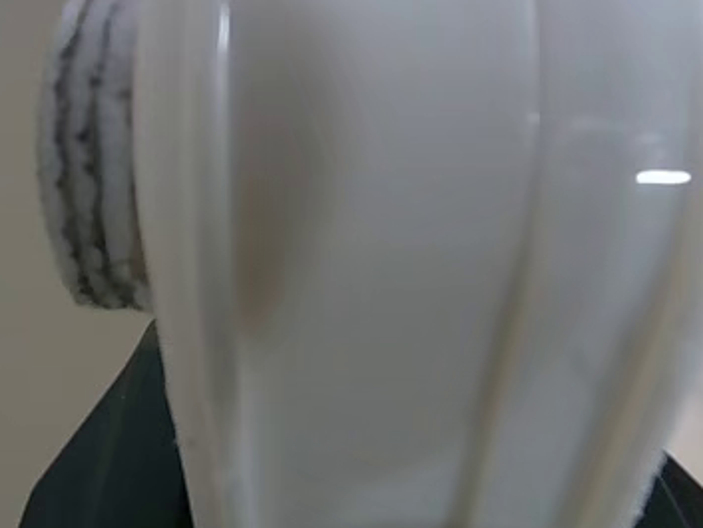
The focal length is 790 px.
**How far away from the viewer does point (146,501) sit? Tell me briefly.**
Somewhere near 61 mm.

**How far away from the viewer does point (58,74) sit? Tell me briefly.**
Somewhere near 61 mm.

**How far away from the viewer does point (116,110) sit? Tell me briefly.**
Somewhere near 60 mm.

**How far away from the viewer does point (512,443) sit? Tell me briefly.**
Somewhere near 57 mm.

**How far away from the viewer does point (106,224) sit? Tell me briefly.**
Somewhere near 61 mm.

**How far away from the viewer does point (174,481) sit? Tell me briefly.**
Somewhere near 64 mm.

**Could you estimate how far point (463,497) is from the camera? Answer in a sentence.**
That's 57 mm.

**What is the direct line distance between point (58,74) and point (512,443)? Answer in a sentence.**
That's roughly 45 mm.

